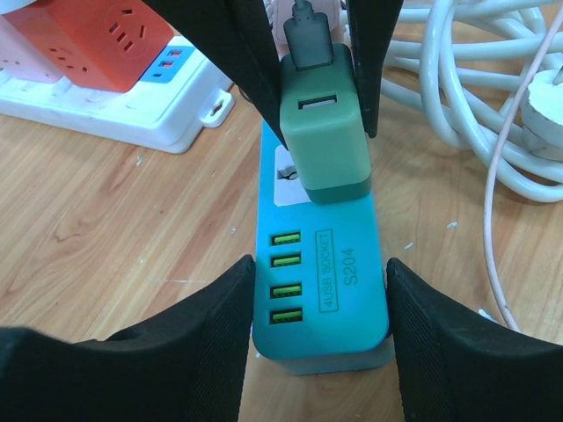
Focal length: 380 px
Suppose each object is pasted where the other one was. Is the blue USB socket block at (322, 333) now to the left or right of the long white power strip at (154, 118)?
left
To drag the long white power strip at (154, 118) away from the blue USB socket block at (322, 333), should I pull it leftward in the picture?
yes
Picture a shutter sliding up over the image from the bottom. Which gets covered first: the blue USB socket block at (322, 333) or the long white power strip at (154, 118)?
the blue USB socket block
